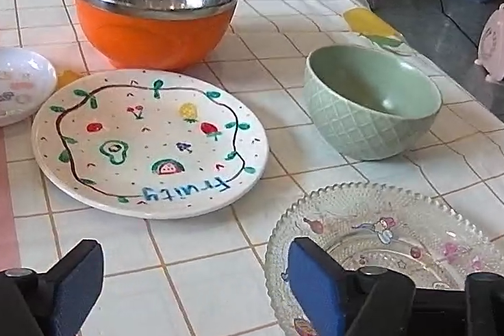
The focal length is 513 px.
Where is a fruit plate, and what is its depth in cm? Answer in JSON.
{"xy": [150, 144], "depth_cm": 31.0}
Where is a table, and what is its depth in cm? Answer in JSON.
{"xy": [330, 0], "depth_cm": 58.0}
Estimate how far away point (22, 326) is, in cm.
7.7
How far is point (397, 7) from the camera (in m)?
1.800
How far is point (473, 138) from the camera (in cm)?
36.9
